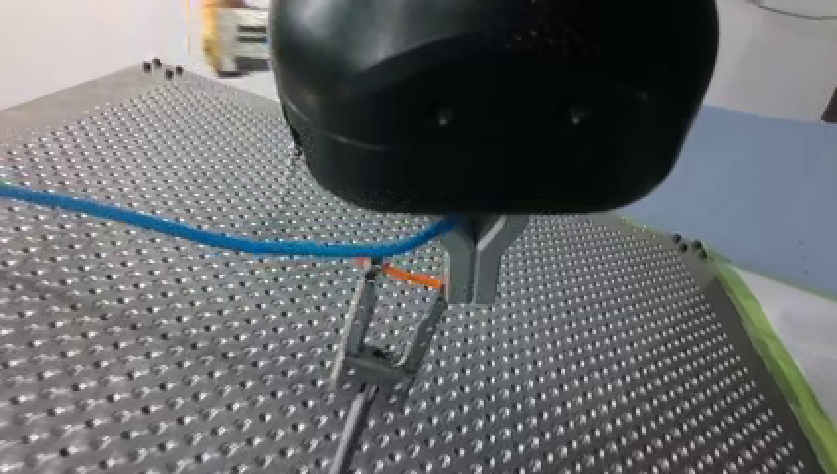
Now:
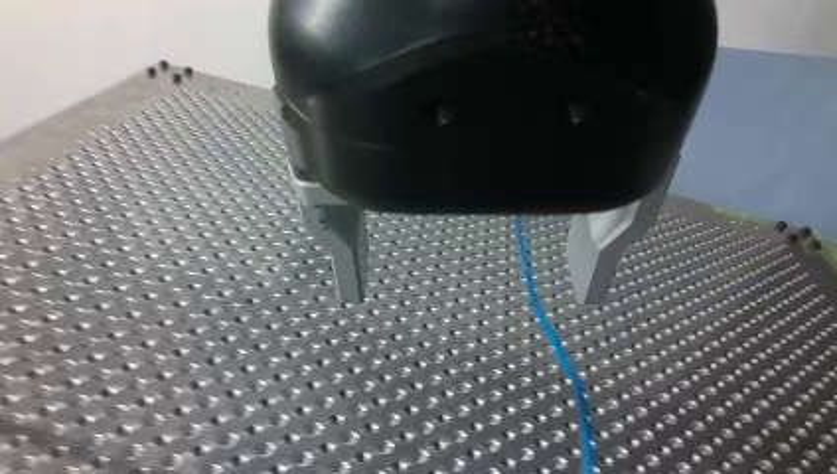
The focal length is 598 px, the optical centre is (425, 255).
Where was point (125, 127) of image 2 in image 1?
[124, 105]
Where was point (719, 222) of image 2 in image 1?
[621, 228]
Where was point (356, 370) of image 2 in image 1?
[302, 289]
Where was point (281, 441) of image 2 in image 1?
[239, 322]
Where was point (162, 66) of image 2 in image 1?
[156, 63]
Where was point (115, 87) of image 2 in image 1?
[116, 75]
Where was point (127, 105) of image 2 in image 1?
[125, 89]
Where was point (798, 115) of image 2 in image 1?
[709, 157]
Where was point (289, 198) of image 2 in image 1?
[259, 171]
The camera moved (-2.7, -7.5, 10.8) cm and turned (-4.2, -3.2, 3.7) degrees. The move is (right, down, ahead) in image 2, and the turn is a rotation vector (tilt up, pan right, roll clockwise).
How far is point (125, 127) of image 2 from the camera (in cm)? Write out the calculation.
In image 1: (124, 105)
Lens distortion: small
Corrected for the turn = (124, 105) rotated by (4.2, 3.2, -3.7) degrees = (149, 81)
Parallax in y = 81 - 127 = -46 px
Pixels from centre = 81 - 255 = -174 px
Depth = (focal length · move down - pixels from centre · move ahead) / parallax = (598 · (-7.5) - (-174) · 10.8) / (-46) = (-4485 - (-1879.2)) / (-46) = -2605.8 / (-46) = 56.6 cm
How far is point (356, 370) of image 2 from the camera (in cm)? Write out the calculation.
In image 1: (302, 289)
Lens distortion: small
Corrected for the turn = (302, 289) rotated by (4.2, 3.2, -3.7) degrees = (338, 252)
Parallax in y = 252 - 370 = -118 px
Pixels from centre = 252 - 255 = -3 px
Depth = (focal length · move down - pixels from centre · move ahead) / parallax = (598 · (-7.5) - (-3) · 10.8) / (-118) = (-4485 - (-32.4)) / (-118) = -4452.6 / (-118) = 37.7 cm
